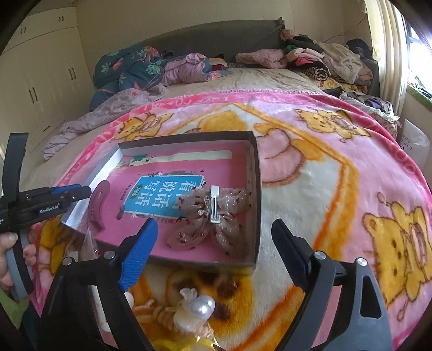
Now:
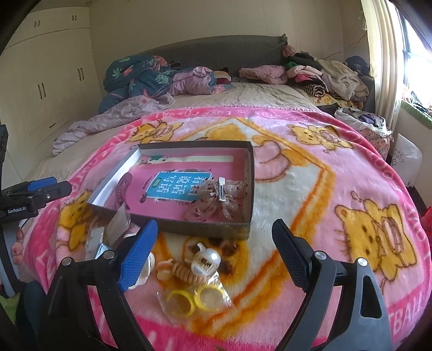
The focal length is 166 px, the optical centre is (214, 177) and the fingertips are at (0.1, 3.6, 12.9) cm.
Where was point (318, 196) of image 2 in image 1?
[343, 204]
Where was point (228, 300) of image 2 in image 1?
out of view
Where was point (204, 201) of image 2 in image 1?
[190, 222]
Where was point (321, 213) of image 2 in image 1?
[347, 229]
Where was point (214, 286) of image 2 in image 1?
[206, 342]
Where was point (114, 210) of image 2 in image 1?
[83, 233]
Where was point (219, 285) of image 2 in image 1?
[212, 341]
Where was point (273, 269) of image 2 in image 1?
[285, 314]
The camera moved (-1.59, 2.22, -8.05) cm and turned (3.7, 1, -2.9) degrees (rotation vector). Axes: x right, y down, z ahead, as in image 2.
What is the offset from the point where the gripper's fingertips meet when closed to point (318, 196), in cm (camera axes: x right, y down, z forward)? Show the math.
Same point in image 1: (343, 204)
Lens distortion: too large to triangulate
Estimated depth ~ 25.7 cm
Right of the camera ~ 18.8 cm
Down from the camera ~ 3.5 cm
Offset = (right, down, depth) - fingertips = (18.8, 3.5, 25.7) - (0.1, 3.6, 12.9) = (18.7, -0.1, 12.8) cm
Between the fingers? no
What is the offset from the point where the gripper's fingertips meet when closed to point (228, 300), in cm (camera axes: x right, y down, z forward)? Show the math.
Same point in image 1: out of view, so can't triangulate
Estimated depth ~ 14.4 cm
Right of the camera ~ 1.5 cm
Down from the camera ~ 13.3 cm
Offset = (right, down, depth) - fingertips = (1.5, 13.3, 14.4) - (0.1, 3.6, 12.9) = (1.4, 9.7, 1.5) cm
Between the fingers? no
